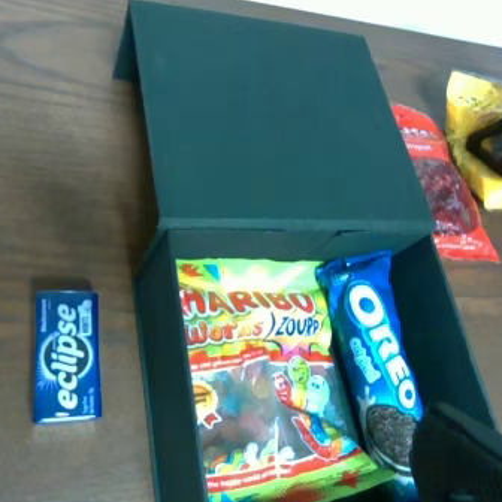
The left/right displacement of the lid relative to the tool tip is 2.5 inches to the right.
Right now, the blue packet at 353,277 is 11.1 inches from the gripper tips.
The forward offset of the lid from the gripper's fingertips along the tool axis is 9.8 inches.
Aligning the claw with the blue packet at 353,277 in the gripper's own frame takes 4.8 inches to the right and 3.7 inches down.
